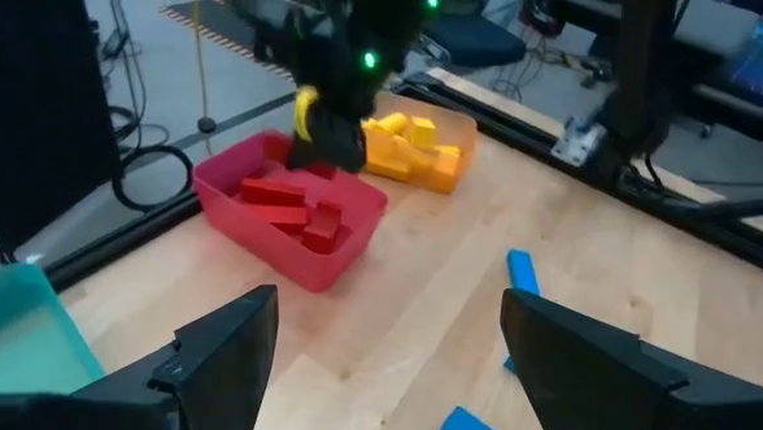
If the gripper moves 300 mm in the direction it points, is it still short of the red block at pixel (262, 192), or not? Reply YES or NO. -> YES
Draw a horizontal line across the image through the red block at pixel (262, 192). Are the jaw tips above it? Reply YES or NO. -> NO
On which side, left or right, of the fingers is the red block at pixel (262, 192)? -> left
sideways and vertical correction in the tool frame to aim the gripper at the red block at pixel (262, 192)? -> left 116 mm, down 65 mm
